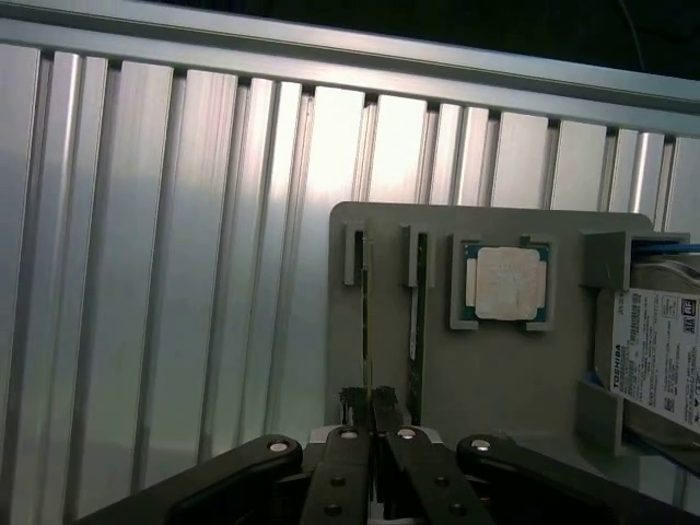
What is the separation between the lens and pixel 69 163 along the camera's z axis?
10.38 inches

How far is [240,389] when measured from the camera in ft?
0.880

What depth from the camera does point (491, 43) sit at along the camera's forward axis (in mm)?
1084

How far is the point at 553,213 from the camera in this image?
27.1 cm

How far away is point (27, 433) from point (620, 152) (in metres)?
0.416

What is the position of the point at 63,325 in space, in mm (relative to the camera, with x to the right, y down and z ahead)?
(-176, 35, 263)

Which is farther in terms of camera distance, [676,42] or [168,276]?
[676,42]

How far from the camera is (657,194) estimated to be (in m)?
0.282

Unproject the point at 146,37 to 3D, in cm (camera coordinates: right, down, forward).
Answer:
(-12.6, -14.3, 26.4)

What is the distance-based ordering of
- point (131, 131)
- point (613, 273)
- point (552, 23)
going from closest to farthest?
1. point (613, 273)
2. point (131, 131)
3. point (552, 23)

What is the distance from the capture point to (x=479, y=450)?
10.0 cm

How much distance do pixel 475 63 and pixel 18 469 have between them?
0.381 metres

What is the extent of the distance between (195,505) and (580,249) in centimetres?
26.6

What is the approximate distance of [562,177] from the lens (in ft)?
0.912

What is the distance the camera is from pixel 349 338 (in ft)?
0.865

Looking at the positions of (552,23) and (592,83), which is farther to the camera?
(552,23)

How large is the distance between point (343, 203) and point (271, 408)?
0.135m

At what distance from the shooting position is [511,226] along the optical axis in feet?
0.882

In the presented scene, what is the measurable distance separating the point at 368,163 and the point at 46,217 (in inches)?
7.94

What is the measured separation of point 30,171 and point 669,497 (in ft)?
1.544

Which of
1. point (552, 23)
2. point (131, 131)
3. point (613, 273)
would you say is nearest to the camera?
point (613, 273)

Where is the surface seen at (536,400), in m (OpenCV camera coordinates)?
(0.119, 0.084, 0.271)
